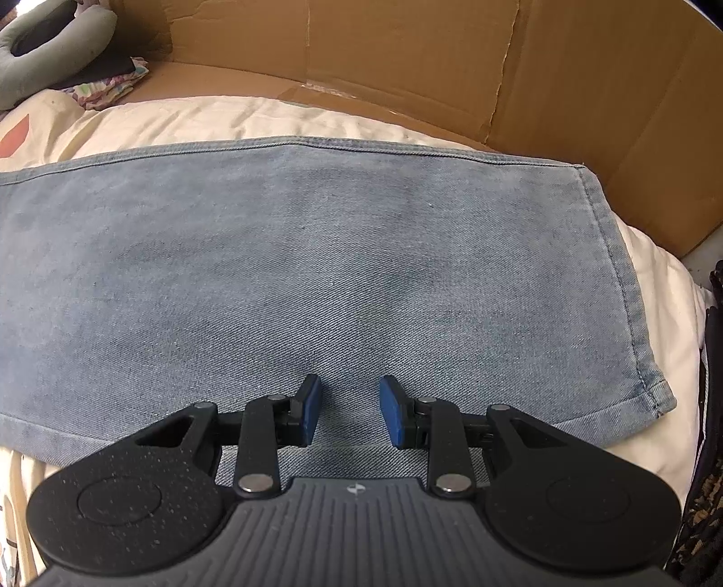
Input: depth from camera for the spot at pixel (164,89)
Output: The spot at pixel (164,89) is at a depth of 32.1 cm.
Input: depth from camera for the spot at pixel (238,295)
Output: The spot at pixel (238,295) is at a depth of 16.9 cm.
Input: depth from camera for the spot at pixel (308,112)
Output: The spot at pixel (308,112) is at a depth of 25.7 cm.
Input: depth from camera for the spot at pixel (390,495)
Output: The spot at pixel (390,495) is at a depth of 5.5 cm.
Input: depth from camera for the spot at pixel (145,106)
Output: The spot at pixel (145,106) is at a depth of 26.7 cm.
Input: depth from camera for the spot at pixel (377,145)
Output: The spot at pixel (377,145) is at a depth of 22.8 cm.
